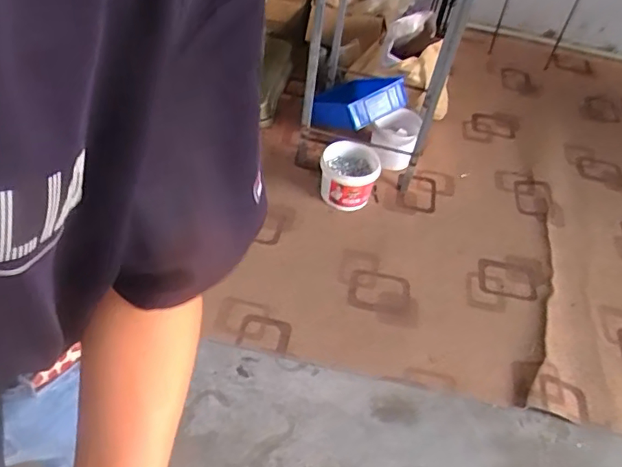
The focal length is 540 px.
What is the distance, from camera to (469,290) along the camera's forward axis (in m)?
1.581

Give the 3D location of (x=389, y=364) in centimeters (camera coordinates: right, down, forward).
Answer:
(20.6, 34.3, 141.2)

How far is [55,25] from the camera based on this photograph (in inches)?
7.73

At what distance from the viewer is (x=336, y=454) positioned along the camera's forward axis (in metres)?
1.245

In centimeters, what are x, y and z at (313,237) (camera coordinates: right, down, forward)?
(0.8, 1.2, 172.9)

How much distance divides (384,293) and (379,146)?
20.69 inches

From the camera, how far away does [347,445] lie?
4.128 ft

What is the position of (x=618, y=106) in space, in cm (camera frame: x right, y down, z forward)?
(124.9, -51.8, 219.2)

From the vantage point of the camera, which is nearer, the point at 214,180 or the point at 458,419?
the point at 214,180

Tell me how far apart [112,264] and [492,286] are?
4.736 feet

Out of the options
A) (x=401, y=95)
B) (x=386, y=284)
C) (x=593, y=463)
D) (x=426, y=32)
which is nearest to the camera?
(x=593, y=463)

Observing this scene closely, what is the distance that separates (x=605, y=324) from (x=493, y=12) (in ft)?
4.929

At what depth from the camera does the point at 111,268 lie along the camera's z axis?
0.302m

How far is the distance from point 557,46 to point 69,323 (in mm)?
2556

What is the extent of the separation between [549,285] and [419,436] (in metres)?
0.650

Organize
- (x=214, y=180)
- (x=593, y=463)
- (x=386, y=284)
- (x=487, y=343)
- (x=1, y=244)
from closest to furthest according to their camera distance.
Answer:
(x=1, y=244), (x=214, y=180), (x=593, y=463), (x=487, y=343), (x=386, y=284)

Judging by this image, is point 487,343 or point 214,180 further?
point 487,343

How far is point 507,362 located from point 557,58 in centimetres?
156.8

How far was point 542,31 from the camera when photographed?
7.939ft

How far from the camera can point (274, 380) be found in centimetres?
134.2

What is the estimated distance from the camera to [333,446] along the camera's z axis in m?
1.255

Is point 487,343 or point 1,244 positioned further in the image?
point 487,343

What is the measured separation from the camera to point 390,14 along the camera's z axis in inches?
84.16
